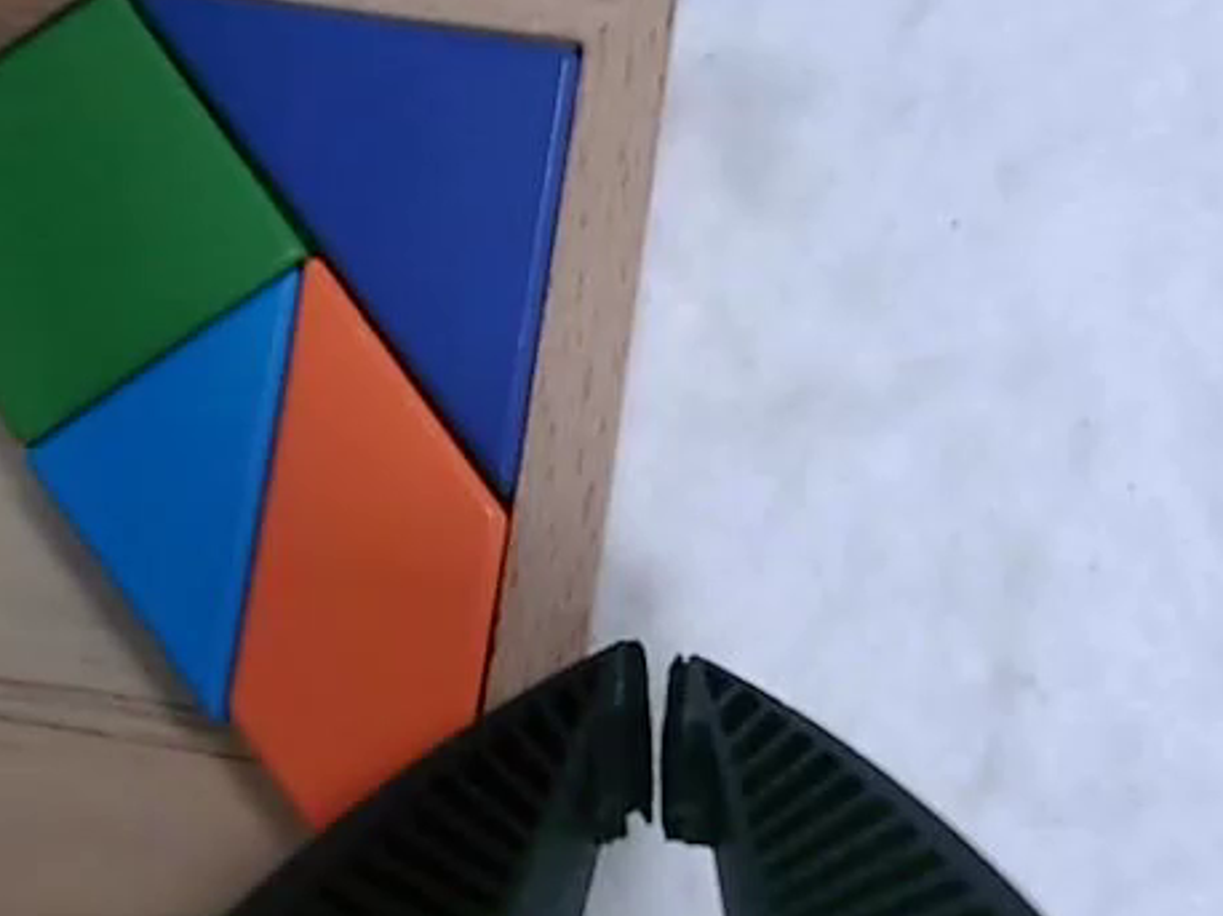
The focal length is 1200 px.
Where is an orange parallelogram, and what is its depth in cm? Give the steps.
Location: (367, 562)
Opposite edges: (260, 535), (499, 576)
Size in the image = √((499 − 260)² + (576 − 535)²) = 242 px
Real size ≈ 2.6 cm
Depth = focal length × real size / size in the image = 1200 × 2.6 / 242 = 12.9 cm
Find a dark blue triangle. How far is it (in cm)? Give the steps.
Location: (399, 196)
Opposite edges: (318, 247), (575, 56)
Size in the image = √((575 − 318)² + (247 − 56)²) = 320 px
Real size ≈ 3.6 cm
Depth = focal length × real size / size in the image = 1200 × 3.6 / 320 = 13.5 cm
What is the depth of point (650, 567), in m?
0.14
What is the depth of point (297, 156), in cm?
13.5
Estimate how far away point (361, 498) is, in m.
0.13
